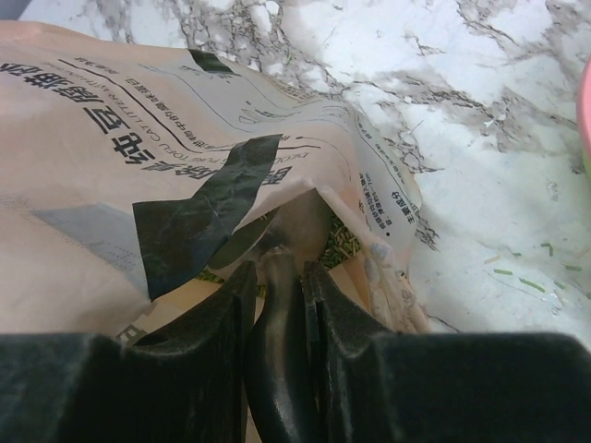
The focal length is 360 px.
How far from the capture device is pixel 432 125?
0.267 metres

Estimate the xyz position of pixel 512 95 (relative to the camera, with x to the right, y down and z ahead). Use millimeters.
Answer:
(150, -89, 251)

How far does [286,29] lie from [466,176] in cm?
19.9

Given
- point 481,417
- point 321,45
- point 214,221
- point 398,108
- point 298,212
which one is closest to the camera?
point 481,417

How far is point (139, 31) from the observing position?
380 millimetres

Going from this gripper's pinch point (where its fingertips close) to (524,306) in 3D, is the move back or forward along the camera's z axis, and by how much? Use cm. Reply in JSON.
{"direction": "forward", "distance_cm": 8.4}

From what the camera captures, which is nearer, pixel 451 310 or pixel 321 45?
pixel 451 310

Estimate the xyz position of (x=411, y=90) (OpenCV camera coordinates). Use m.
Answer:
(0.087, -0.101, 0.275)

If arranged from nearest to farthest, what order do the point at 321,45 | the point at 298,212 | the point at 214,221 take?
1. the point at 214,221
2. the point at 298,212
3. the point at 321,45

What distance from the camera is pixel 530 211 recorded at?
0.784 feet

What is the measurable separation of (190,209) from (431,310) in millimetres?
202

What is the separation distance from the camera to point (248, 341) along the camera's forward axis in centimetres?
11.1

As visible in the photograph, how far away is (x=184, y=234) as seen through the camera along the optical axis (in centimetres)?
10.2

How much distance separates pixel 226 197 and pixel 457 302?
19.9 cm

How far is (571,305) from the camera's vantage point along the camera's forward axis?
0.225 metres

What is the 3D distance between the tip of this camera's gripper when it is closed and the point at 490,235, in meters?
0.169

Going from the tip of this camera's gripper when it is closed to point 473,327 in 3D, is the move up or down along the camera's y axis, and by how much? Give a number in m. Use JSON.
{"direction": "down", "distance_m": 0.052}

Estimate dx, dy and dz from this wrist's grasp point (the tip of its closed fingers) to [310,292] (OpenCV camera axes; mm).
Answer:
(11, 3, -38)

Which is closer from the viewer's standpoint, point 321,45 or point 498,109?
point 498,109

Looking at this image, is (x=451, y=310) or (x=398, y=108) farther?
(x=398, y=108)

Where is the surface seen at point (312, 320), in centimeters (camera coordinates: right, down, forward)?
(0.4, 2.7, 10.1)

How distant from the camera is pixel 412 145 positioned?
0.270 meters

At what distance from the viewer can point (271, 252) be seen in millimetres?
159

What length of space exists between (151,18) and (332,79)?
0.219 m

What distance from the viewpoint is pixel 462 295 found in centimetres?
24.7

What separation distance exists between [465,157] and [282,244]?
0.167 metres
